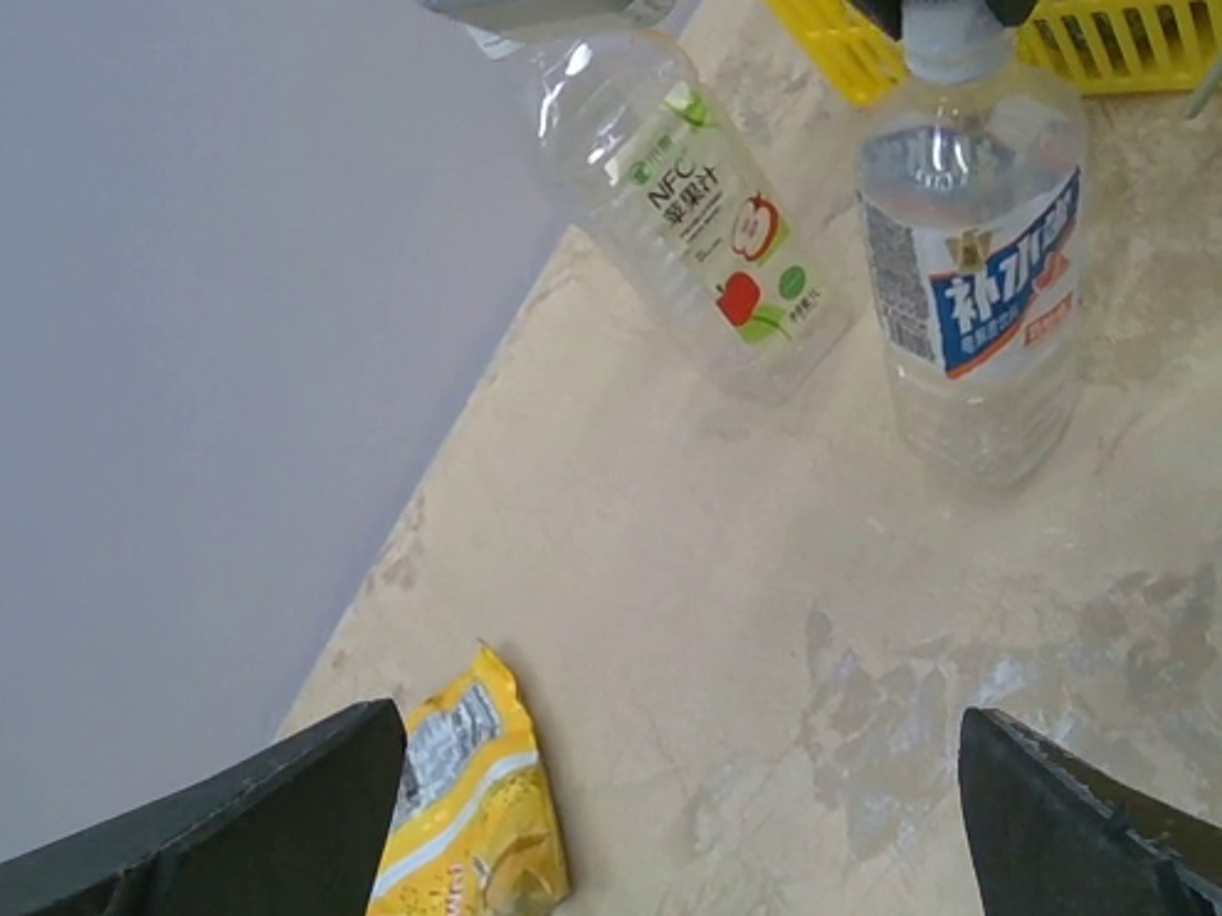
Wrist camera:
If the robot finishes with the white cap @ (951, 38) and moves on to the yellow snack packet @ (470, 882), is its sideways motion in the image to the right or left? Left
Scanning the picture left to right like English text, which would you reach first, the white cap @ (951, 38) or the yellow snack packet @ (470, 882)? The yellow snack packet
In pixel coordinates with the origin at the top-left and y increasing downward, which has the larger y value: the yellow snack packet @ (470, 882) or the white cap @ (951, 38)? The yellow snack packet
